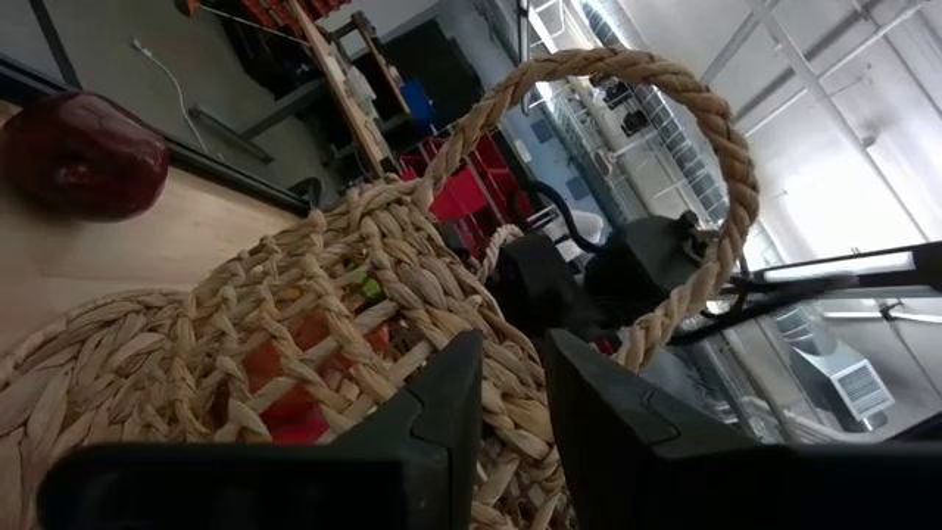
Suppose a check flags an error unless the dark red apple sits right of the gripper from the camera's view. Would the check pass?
no

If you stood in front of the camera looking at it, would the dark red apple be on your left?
no

